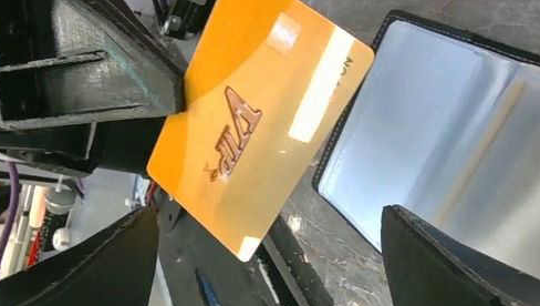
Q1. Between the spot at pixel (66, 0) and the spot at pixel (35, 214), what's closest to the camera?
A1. The spot at pixel (66, 0).

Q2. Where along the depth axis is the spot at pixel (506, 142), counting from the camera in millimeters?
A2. Approximately 172 mm.

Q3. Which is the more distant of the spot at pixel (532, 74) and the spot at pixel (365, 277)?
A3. The spot at pixel (365, 277).

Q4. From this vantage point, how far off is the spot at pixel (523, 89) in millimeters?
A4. Approximately 170 mm.

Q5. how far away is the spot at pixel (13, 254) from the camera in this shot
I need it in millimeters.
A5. Approximately 1275 mm.

